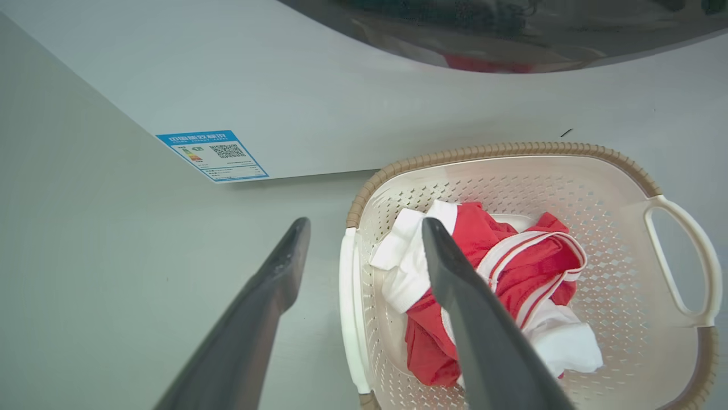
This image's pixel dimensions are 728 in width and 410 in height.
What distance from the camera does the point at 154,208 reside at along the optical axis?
1.286 ft

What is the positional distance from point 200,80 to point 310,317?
283mm

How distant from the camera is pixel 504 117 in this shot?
302 millimetres

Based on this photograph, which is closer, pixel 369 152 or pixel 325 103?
pixel 325 103

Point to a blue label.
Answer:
(211, 155)

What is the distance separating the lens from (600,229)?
0.941ft

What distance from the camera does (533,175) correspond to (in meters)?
0.30

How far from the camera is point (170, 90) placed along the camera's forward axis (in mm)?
226

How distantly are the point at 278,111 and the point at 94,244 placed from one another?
34.2cm

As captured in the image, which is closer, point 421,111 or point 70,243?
point 421,111

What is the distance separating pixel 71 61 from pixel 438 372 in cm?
39.0

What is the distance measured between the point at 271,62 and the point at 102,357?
0.41m

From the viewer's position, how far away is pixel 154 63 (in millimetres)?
199

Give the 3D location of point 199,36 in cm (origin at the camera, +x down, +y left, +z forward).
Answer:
(-12.3, 11.2, 18.3)

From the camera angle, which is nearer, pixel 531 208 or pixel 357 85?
pixel 357 85

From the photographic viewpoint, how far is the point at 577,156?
10.51 inches

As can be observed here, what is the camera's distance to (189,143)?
297mm

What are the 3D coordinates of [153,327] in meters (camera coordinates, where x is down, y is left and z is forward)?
(0.139, 0.268, 0.344)
